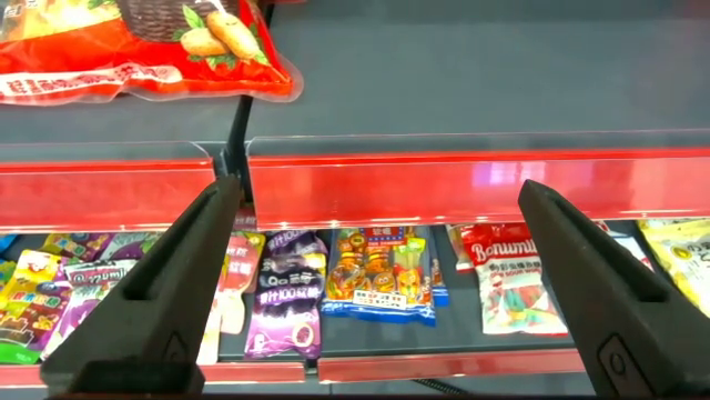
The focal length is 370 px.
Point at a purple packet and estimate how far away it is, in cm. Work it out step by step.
Pixel: (284, 327)
Edges: (282, 351), (288, 256)
Size in the image = √((288 - 282)² + (351 - 256)²) = 95 px
Actual size ≈ 13.1 cm
Distance from the camera = focal length × actual size / size in the image = 370 × 13.1 / 95 = 51.0 cm
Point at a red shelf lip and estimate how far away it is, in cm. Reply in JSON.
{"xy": [530, 361], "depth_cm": 47.9}
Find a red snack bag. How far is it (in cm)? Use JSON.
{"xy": [90, 49], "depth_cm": 19.0}
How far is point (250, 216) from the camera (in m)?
0.19
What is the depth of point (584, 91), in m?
0.20
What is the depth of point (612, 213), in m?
0.19
